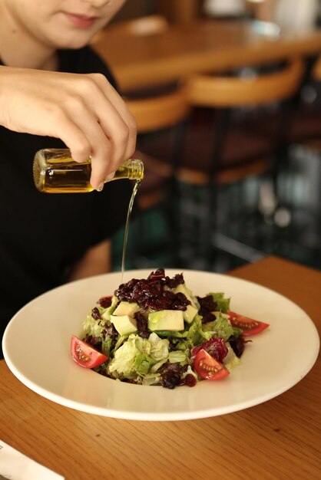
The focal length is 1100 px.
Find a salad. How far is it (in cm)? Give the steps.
Location: (163, 334)
Endpoints: (72, 336), (267, 325)
Size in the image = sqrt((267 - 72)**2 + (336 - 325)**2) = 195 px
Actual size ~ 17.9 cm
Depth = focal length * actual size / size in the image = 1100 * 17.9 / 195 = 101.0 cm
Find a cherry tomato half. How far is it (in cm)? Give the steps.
Location: (246, 323)
Endpoints: (227, 313), (263, 330)
Size in the image = sqrt((263 - 227)**2 + (330 - 313)**2) = 40 px
Actual size ~ 3.7 cm
Depth = focal length * actual size / size in the image = 1100 * 3.7 / 40 = 101.8 cm
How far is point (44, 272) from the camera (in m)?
1.333
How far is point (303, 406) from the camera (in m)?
0.980
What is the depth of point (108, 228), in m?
1.400
